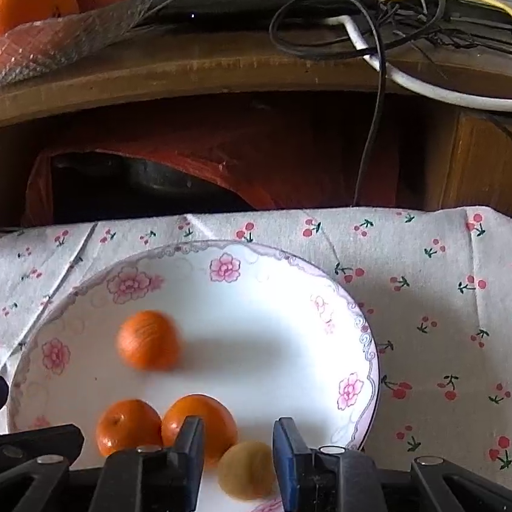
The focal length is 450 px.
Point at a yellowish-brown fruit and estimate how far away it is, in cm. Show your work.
Location: (246, 471)
Edges: (242, 441), (249, 501)
Size in the image = sqrt((249 - 242)^2 + (501 - 441)^2) = 60 px
Actual size: about 2.5 cm
Depth = focal length * actual size / size in the image = 450 * 2.5 / 60 = 18.8 cm
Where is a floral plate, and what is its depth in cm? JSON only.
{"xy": [354, 320], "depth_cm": 21.9}
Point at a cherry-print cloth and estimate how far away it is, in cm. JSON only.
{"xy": [506, 327], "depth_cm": 23.7}
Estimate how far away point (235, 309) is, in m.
0.265
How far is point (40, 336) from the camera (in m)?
0.239
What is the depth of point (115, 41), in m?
0.325
